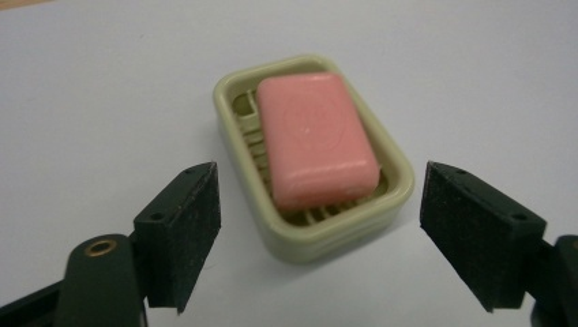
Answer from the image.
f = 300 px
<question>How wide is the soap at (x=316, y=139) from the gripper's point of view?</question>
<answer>0.052 m.</answer>
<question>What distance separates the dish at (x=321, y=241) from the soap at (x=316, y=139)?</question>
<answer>0.050 m.</answer>
